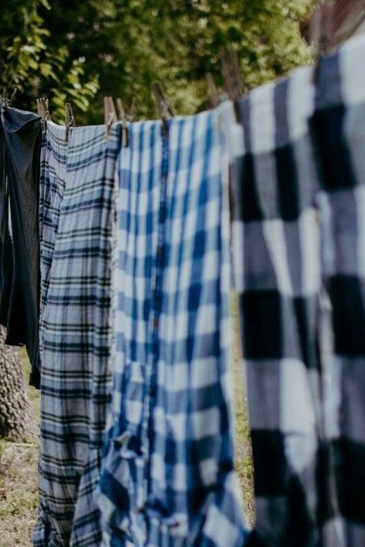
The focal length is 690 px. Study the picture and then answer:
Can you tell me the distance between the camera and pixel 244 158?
1.30 meters

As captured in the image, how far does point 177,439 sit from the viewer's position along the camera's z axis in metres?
1.39

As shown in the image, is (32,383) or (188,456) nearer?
(188,456)

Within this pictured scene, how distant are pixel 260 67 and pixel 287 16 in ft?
2.40

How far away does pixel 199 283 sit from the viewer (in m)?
1.40

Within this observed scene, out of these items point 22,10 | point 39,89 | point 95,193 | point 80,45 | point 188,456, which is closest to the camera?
point 188,456

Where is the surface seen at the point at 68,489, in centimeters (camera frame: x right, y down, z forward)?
(-32, 61, 195)

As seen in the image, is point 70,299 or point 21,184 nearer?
point 70,299

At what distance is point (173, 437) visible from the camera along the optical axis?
4.64 feet

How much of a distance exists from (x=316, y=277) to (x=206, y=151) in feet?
1.26

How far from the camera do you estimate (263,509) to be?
127 centimetres

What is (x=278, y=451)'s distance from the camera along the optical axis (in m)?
1.25

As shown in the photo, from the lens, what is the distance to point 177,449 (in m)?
1.39

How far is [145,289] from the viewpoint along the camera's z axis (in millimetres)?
1571

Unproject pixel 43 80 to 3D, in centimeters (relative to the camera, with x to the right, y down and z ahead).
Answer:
(-125, -175, 624)

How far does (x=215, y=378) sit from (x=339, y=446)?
310 millimetres

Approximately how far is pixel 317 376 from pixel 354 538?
265 millimetres

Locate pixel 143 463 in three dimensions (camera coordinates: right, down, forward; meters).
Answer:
(-0.09, 0.41, 1.51)

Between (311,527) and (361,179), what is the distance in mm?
599

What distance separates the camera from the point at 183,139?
4.90ft

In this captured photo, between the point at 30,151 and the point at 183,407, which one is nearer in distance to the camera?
the point at 183,407

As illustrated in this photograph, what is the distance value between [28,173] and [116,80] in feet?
18.0

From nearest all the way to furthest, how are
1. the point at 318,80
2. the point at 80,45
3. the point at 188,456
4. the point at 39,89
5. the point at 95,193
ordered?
the point at 318,80
the point at 188,456
the point at 95,193
the point at 39,89
the point at 80,45
